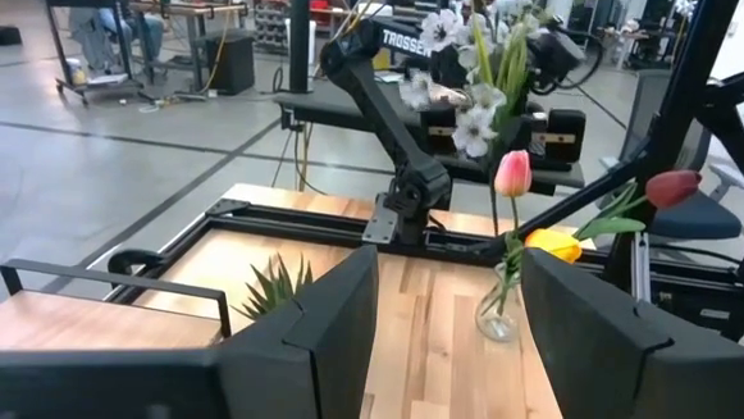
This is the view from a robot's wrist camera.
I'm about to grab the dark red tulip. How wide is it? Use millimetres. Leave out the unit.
30

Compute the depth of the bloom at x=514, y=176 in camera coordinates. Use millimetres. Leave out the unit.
432

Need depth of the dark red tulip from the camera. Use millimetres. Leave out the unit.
392

